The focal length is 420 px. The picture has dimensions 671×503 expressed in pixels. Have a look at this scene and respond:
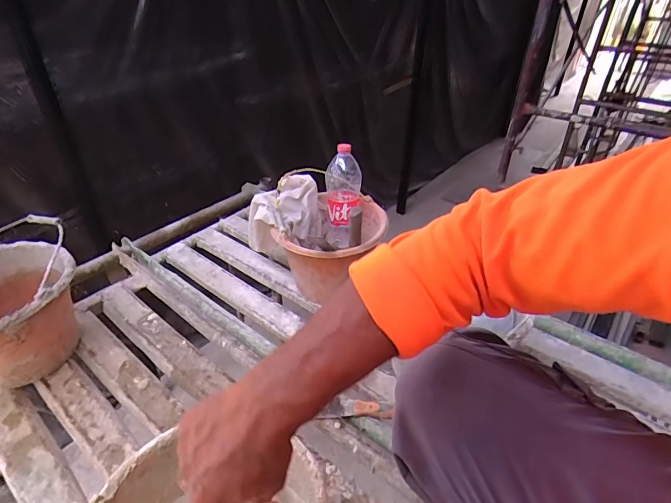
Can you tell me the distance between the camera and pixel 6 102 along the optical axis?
6.908 feet

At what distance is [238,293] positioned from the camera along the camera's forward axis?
1.08 metres

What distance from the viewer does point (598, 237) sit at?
0.836ft

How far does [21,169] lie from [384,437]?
2423mm

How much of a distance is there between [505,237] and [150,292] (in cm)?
103.4

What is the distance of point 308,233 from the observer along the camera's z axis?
1.05 metres

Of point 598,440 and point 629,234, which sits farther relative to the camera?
point 598,440

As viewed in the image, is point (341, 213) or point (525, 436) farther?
point (341, 213)

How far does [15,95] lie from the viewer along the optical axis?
2.10 m

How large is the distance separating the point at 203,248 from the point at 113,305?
0.32m

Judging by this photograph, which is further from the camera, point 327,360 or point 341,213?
point 341,213

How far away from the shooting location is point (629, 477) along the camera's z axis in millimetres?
344

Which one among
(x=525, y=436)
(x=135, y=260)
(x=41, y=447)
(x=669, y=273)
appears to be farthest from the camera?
(x=135, y=260)

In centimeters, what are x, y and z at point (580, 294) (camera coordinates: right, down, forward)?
(16.0, 2.8, 27.5)

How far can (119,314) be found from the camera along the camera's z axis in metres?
1.02

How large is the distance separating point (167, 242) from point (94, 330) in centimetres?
43.6

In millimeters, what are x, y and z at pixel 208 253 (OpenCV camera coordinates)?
(-381, 7, 1259)

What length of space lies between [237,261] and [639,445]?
1007 millimetres

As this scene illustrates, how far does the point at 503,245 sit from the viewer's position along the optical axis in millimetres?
300

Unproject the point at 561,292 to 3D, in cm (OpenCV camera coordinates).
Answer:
(15.1, 2.8, 28.1)

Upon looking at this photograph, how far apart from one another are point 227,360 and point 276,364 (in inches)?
24.63

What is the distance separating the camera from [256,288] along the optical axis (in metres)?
1.13

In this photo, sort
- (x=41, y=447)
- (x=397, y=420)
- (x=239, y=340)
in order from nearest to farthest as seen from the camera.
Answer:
(x=397, y=420)
(x=41, y=447)
(x=239, y=340)
